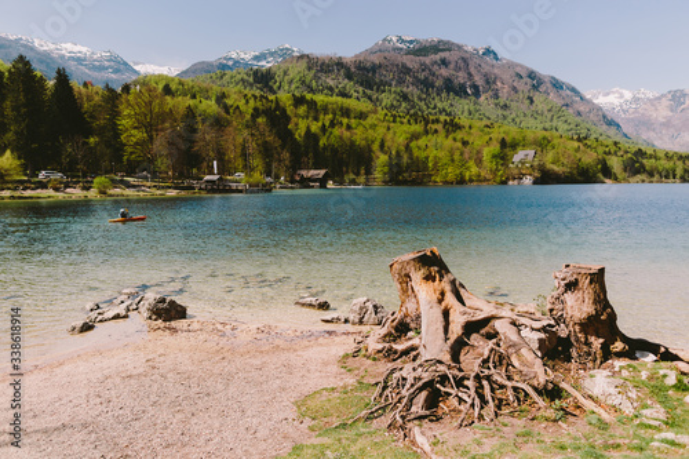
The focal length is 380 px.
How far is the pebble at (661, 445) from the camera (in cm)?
574.2
